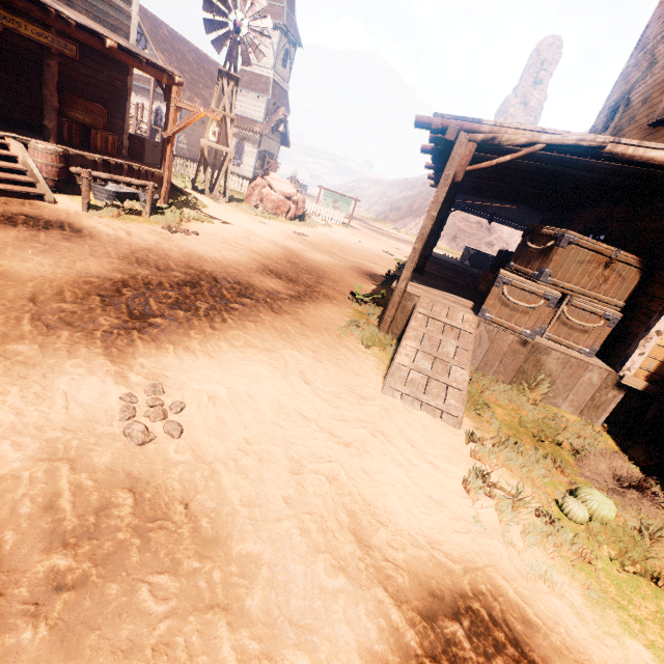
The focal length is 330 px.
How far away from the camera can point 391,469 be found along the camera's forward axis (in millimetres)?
3152

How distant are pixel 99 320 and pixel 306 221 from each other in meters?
17.4

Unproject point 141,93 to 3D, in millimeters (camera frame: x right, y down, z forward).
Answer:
(-15770, -19723, 27500)

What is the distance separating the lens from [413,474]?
319 centimetres

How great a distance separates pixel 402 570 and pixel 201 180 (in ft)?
84.9

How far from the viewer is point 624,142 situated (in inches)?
182

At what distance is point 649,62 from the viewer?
9523 millimetres

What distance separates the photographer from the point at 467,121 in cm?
512

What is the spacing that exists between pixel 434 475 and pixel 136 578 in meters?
2.53

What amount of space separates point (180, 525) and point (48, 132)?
1062 centimetres

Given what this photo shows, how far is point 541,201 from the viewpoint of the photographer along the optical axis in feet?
35.0

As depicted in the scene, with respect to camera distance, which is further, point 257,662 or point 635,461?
point 635,461

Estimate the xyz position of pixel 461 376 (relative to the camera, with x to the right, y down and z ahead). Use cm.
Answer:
(189, 64, 485)

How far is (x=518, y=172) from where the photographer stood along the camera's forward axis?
735cm

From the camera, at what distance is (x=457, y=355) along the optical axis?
16.9ft

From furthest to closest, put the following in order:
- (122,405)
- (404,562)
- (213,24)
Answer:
(213,24) → (122,405) → (404,562)

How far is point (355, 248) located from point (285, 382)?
45.3 feet

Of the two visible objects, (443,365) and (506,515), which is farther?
(443,365)

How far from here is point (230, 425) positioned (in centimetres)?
301

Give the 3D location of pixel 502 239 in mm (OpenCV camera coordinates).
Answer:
(22217, -12088, 43219)

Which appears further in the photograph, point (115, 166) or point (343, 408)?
point (115, 166)

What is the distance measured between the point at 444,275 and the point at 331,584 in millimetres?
9267

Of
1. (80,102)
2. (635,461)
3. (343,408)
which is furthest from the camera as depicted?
(80,102)
